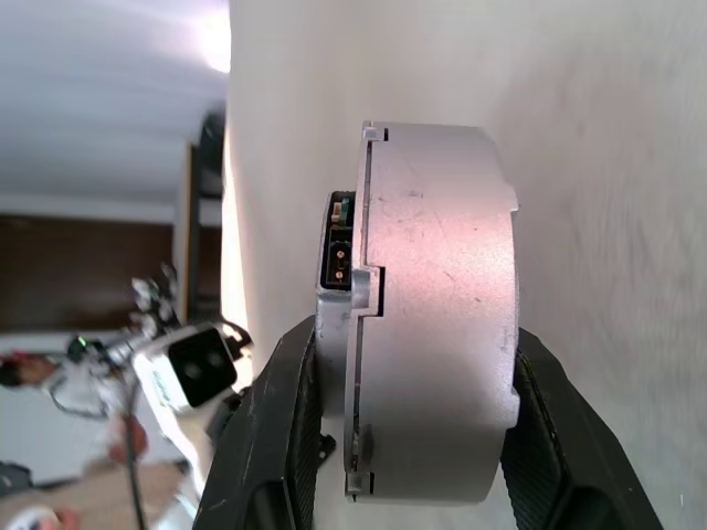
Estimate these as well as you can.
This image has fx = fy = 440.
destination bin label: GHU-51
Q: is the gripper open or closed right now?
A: open, around a metal part
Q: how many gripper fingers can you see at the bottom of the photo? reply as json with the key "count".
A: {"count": 2}
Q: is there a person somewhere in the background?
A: yes, there is
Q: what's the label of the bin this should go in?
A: it should go in the bin labelled GHU-51.
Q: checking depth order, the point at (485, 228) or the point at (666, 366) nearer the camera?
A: point at (485, 228)
